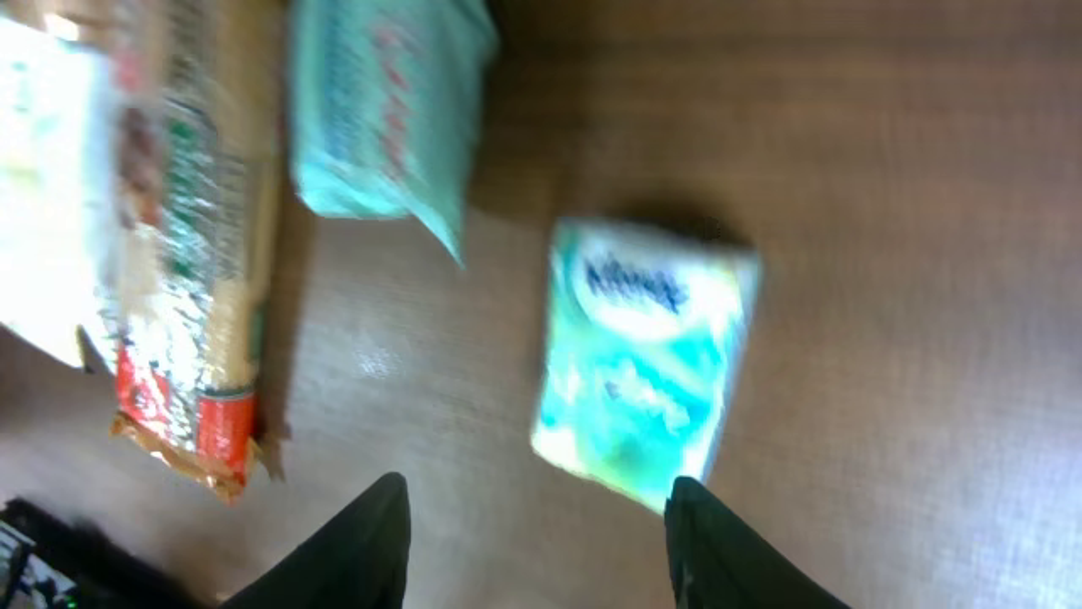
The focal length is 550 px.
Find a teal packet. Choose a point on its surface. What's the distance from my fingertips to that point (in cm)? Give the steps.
Where the fingertips would meet: pixel (534, 504), depth ≈ 9.5 cm
Teal packet: pixel (651, 298), depth ≈ 14.3 cm
Forward = object depth − fingertip depth = 14.3 − 9.5 = 4.8 cm
Right of the fingertips ≈ 3.0 cm
Down from the fingertips ≈ -3.6 cm
Straight-line distance = √(forward² + right² + down²) = √(4.8² + 3.0² + (-3.6)²) = 6.7 cm
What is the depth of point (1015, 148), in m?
0.125
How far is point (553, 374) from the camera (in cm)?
16.6
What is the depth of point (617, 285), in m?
0.147
